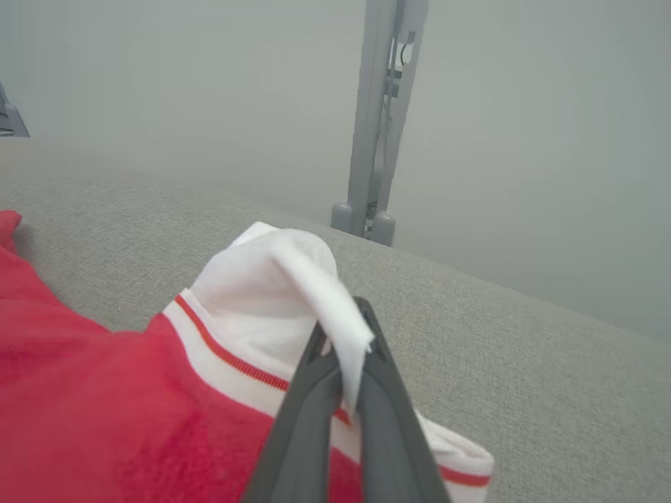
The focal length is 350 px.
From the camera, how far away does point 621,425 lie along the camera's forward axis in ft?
0.62

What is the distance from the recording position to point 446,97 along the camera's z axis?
47.3 cm

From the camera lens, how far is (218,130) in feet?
2.17

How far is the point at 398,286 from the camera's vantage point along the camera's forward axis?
0.886 feet

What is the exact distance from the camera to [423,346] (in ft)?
0.71

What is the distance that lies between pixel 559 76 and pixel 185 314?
470 millimetres

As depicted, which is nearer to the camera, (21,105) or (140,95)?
(140,95)

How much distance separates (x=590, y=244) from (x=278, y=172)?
1.683 ft

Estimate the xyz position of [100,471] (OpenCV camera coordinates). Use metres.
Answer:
(-0.089, 0.083, 0.123)

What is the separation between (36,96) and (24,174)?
706mm

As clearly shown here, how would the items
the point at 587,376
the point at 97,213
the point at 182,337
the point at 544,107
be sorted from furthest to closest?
the point at 544,107 > the point at 97,213 > the point at 587,376 > the point at 182,337

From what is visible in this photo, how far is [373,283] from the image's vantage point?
0.884 feet

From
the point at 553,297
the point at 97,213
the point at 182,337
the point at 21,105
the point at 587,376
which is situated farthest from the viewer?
the point at 21,105

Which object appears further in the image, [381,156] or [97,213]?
[381,156]

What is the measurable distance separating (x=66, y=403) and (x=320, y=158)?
1.692 ft

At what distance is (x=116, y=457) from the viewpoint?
0.13 metres

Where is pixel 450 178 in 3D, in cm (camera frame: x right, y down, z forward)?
(17.1, -10.9, 52.3)

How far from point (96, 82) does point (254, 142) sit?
1.311 ft

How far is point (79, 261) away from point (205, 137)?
49.5 cm

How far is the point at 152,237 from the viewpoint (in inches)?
11.19

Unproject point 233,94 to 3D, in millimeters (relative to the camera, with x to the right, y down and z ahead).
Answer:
(-174, -265, 606)

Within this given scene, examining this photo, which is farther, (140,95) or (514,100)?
(140,95)

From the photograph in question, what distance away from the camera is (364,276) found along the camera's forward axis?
27.5 cm
